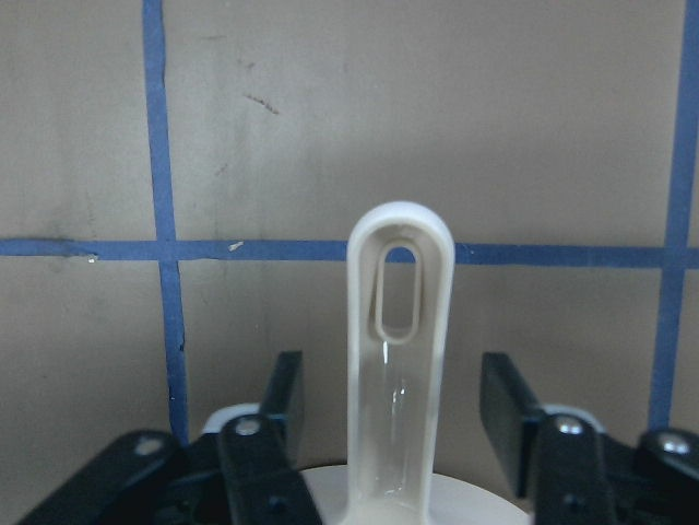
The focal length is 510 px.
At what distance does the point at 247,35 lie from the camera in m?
0.229

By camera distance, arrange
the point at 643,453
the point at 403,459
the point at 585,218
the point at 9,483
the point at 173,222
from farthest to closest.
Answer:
1. the point at 9,483
2. the point at 173,222
3. the point at 585,218
4. the point at 403,459
5. the point at 643,453

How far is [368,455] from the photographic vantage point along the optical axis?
195 mm

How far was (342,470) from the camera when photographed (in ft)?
0.803

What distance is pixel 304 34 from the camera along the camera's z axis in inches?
8.92

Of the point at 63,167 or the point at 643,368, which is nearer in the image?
the point at 643,368

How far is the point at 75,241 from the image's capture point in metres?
0.250

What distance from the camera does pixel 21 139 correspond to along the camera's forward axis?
24.8 cm

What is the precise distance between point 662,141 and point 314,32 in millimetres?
159

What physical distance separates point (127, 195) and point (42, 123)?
2.16 inches

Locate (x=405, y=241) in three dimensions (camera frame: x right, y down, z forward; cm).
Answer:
(2.2, -0.8, 21.6)

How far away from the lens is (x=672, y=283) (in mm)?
221

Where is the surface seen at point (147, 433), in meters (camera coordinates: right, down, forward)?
(-0.042, 0.035, 0.103)

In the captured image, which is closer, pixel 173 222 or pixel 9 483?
pixel 173 222

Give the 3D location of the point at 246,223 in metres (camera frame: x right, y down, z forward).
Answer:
(-0.051, -0.018, 0.240)

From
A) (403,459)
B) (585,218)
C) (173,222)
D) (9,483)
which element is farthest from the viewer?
(9,483)

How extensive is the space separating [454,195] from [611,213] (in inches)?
2.68

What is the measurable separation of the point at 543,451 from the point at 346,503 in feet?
0.515

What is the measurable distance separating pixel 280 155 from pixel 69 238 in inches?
4.53

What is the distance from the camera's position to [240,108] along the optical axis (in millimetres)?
234

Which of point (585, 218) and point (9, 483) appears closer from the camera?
point (585, 218)

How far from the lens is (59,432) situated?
26.4cm

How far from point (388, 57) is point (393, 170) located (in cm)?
4.9
